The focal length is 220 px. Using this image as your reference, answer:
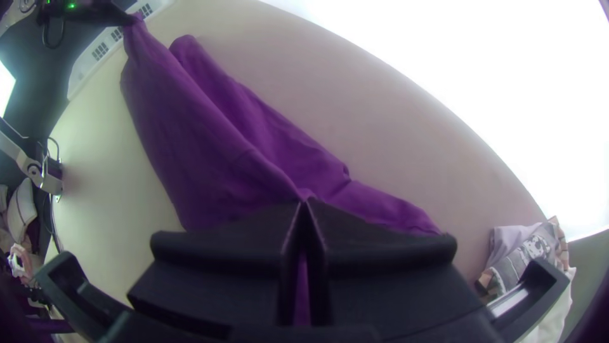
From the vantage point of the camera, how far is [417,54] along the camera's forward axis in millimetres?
332

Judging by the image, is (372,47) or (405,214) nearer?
(405,214)

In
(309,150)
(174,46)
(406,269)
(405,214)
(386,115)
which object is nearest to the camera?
(406,269)

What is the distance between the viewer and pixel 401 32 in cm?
36.2

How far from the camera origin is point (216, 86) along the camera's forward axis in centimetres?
27.0

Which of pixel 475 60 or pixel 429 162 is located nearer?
pixel 429 162

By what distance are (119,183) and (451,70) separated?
24.06 inches

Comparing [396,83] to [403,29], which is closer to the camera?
[396,83]

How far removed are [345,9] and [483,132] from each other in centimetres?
36.0

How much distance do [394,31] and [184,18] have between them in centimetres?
49.9

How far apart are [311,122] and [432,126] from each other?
17.1 centimetres

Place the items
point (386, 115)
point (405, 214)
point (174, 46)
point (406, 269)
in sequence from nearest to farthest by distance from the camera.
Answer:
point (406, 269)
point (405, 214)
point (386, 115)
point (174, 46)

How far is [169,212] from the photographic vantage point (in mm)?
237

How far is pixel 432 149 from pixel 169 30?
60.5 centimetres

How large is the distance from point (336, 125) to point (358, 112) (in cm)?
3.7

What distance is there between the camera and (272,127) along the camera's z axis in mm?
252

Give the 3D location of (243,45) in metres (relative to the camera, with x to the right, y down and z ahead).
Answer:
(-0.111, -0.179, 0.351)

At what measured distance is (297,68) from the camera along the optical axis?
0.319m

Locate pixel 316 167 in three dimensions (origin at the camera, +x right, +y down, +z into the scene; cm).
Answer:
(1.2, 2.3, 22.5)

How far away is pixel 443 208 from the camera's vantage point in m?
0.225

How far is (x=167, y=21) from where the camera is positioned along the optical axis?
0.431 meters

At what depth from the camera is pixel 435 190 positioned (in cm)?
23.5

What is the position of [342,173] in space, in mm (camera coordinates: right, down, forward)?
(38, 28, 221)
